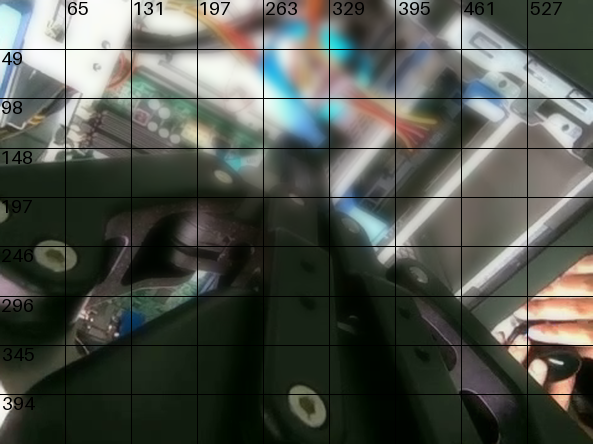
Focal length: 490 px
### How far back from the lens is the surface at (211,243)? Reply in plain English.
Around 11.6 cm.

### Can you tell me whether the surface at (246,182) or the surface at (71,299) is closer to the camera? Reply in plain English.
The surface at (71,299) is closer to the camera.

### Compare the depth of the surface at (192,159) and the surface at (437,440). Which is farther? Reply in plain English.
The surface at (192,159), by depth.

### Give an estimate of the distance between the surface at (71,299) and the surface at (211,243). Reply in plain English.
5.0 cm

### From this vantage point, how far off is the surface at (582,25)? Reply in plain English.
Around 17.5 cm.

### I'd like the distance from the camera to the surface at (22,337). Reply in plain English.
About 6.8 cm.

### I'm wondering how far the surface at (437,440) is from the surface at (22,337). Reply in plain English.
approx 6.1 cm

